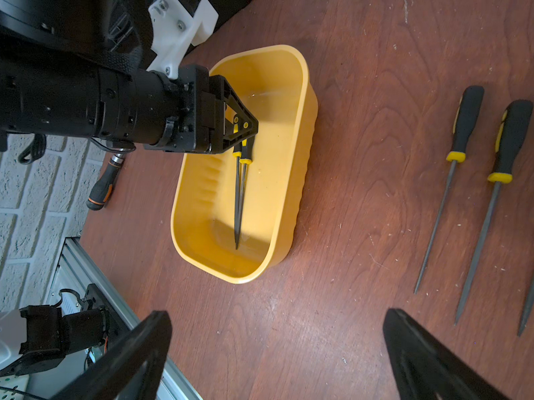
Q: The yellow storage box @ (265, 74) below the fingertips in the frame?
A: No.
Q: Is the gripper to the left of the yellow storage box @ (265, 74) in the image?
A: No
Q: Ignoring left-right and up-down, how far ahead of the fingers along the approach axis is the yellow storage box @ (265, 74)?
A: The yellow storage box @ (265, 74) is 26.0 cm ahead.
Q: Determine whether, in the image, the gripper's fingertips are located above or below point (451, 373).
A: The gripper's fingertips appear above point (451, 373) in the image.
